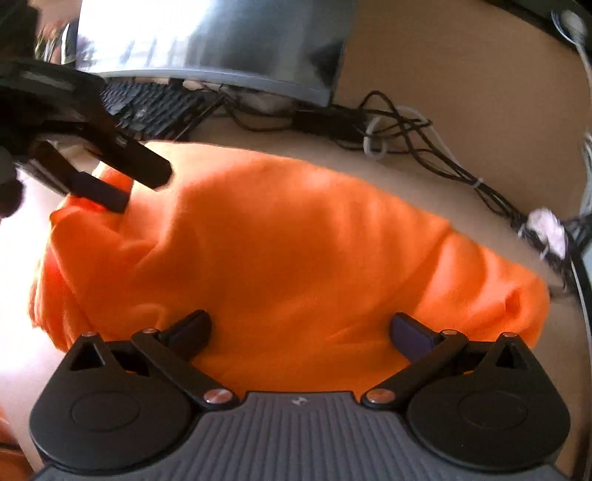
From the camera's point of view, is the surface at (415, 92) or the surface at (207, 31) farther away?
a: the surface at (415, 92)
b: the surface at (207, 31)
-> a: the surface at (415, 92)
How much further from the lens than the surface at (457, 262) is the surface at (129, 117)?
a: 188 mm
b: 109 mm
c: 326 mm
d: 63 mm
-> a: 188 mm
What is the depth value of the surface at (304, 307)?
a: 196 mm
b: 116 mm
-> b: 116 mm
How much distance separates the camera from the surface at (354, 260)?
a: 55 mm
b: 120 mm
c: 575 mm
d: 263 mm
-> b: 120 mm
